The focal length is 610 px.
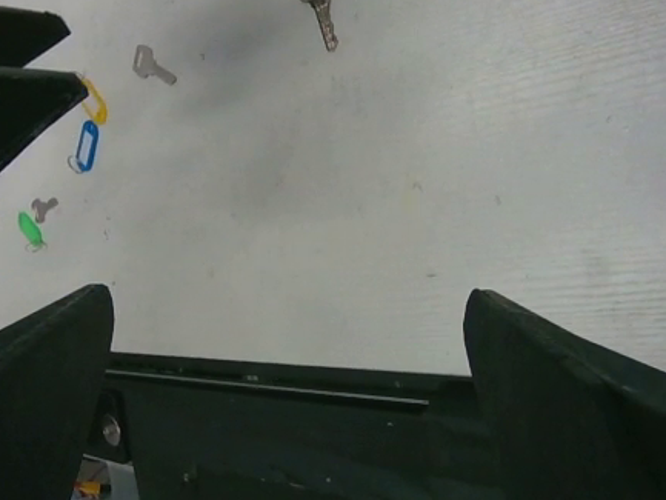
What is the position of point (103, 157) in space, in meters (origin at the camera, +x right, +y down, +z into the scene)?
(-0.199, -0.080, 0.513)

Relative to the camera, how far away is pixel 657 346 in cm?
27.6

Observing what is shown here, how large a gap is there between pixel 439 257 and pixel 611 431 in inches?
9.90

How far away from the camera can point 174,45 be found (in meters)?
0.433

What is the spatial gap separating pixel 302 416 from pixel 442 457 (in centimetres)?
10.5

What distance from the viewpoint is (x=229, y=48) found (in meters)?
0.400

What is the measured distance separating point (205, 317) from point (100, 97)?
21.0 centimetres

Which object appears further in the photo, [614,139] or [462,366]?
[462,366]

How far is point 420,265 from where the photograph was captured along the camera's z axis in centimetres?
34.1

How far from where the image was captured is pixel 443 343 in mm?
342

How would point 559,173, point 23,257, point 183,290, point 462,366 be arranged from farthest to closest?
point 23,257, point 183,290, point 462,366, point 559,173

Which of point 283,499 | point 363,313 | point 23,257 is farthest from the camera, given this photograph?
point 23,257

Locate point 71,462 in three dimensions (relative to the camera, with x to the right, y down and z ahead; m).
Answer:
(-0.052, 0.042, 0.118)

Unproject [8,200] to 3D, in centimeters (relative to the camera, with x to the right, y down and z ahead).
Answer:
(-35.5, -5.3, 63.8)

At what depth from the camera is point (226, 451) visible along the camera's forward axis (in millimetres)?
474

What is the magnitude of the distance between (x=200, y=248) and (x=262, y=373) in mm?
103

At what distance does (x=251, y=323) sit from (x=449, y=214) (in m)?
0.179

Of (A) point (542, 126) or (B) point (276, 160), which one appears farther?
(B) point (276, 160)

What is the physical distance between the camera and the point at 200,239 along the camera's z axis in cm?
45.3

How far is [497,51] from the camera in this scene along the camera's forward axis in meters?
0.293

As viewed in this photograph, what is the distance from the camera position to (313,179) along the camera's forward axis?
0.376 m

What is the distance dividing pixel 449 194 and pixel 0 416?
0.867ft

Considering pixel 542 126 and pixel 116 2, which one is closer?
pixel 542 126
